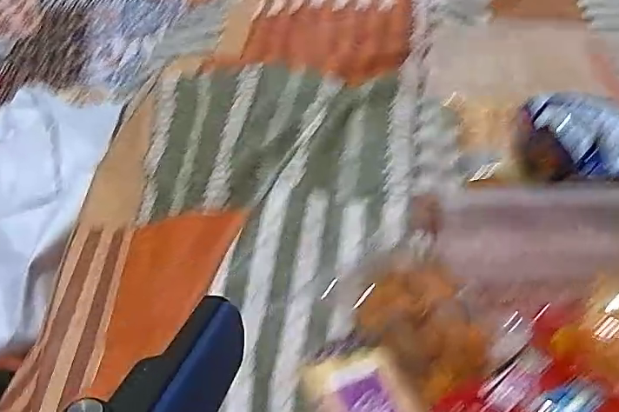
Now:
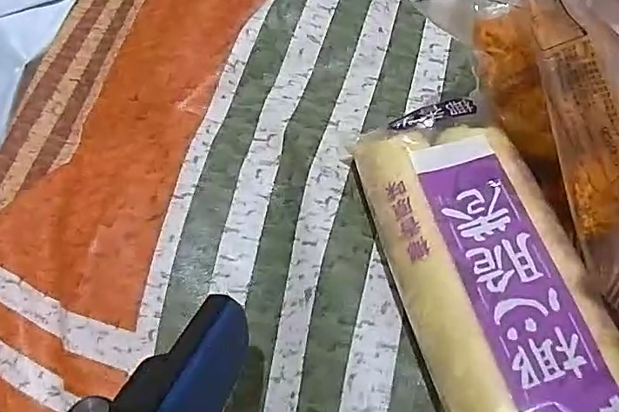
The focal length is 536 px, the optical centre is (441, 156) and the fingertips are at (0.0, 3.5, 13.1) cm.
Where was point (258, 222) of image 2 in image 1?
out of view
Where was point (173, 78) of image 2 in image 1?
[166, 312]
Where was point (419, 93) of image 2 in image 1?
[337, 319]
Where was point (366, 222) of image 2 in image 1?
out of view
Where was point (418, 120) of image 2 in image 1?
[334, 348]
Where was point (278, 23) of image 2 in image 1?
[235, 275]
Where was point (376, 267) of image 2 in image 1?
out of view
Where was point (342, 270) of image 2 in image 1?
out of view
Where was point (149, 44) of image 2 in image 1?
[142, 281]
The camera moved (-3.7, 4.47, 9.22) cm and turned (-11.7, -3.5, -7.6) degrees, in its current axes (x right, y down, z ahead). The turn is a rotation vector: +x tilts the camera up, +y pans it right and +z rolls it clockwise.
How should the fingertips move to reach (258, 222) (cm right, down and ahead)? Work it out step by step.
In image 1: out of view, so can't triangulate
Depth ~ 15.1 cm
Right of the camera ~ -5.4 cm
Down from the camera ~ 1.9 cm
Offset = (right, down, depth) - fingertips = (-5.4, 1.9, 15.1) - (0.0, 3.5, 13.1) = (-5.4, -1.6, 2.0) cm
Between the fingers? no
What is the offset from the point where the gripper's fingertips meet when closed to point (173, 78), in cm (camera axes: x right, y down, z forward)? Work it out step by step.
In image 1: (166, 312)
Lens distortion: too large to triangulate
Depth ~ 21.1 cm
Right of the camera ~ -11.7 cm
Down from the camera ~ -3.4 cm
Offset = (right, down, depth) - fingertips = (-11.7, -3.4, 21.1) - (0.0, 3.5, 13.1) = (-11.7, -6.9, 8.0) cm
Between the fingers? no
